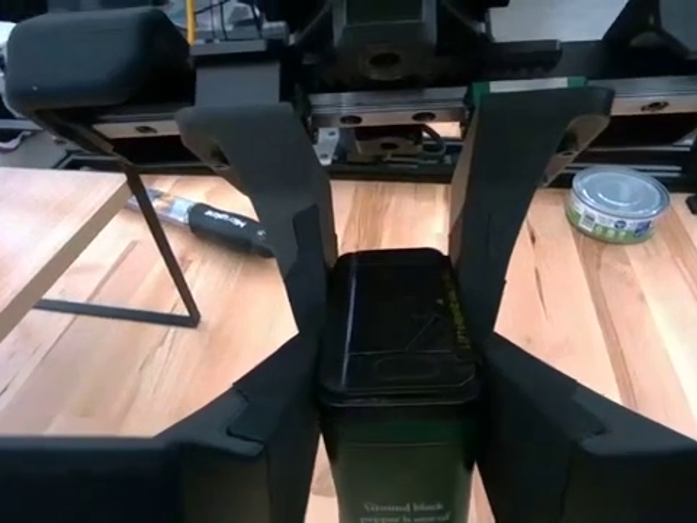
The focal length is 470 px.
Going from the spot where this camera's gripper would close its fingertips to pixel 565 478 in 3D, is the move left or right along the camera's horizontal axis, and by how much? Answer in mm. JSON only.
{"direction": "right", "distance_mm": 17}

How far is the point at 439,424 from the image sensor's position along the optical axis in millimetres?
83

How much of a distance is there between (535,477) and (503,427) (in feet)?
0.036

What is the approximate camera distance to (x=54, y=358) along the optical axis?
387 millimetres

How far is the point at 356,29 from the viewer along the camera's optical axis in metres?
0.105

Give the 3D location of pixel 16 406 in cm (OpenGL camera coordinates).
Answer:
(-25.1, -11.0, -35.3)

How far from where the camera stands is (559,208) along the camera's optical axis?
49.9 cm

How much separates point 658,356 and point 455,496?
0.336 meters

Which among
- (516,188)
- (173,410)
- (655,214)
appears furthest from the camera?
(655,214)

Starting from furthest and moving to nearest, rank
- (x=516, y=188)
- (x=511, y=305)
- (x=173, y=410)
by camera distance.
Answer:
(x=511, y=305), (x=173, y=410), (x=516, y=188)

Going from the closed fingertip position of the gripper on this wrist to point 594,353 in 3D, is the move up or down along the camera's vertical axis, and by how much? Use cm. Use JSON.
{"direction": "down", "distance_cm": 5.1}

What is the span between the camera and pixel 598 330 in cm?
37.5

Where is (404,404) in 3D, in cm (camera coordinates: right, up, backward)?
(1.0, -2.5, -8.1)

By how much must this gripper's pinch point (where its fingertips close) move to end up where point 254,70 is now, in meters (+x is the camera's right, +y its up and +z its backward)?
(-0.033, 0.067, -0.005)

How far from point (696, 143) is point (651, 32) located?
487 mm

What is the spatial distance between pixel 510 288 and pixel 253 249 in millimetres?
240

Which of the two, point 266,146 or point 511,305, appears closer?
point 266,146

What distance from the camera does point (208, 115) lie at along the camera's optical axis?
10.9 cm

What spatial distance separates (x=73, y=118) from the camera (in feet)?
0.412

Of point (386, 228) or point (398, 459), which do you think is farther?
point (386, 228)

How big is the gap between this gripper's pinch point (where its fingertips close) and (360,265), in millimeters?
22

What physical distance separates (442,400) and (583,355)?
1.066 feet

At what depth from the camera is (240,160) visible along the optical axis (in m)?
0.114

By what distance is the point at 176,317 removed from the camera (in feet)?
1.350

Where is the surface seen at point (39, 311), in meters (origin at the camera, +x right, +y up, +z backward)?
(-0.285, -0.046, -0.431)

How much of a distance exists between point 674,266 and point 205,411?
1.579 ft

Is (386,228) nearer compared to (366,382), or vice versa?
(366,382)
